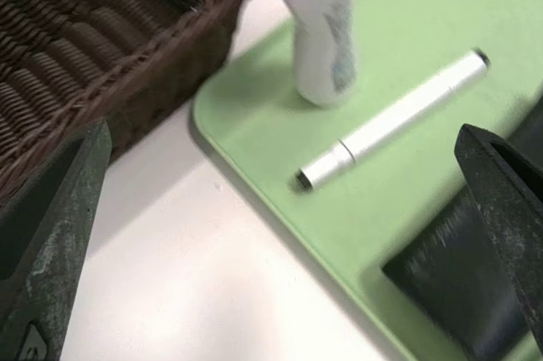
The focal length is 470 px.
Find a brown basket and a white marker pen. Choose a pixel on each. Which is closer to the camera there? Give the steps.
Brown basket: pixel (56, 24), depth ≈ 39.3 cm
White marker pen: pixel (354, 146), depth ≈ 29.4 cm
Depths: 29.4 < 39.3
Answer: white marker pen
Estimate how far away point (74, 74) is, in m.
0.37
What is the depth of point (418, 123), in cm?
30.9
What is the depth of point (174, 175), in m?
0.33
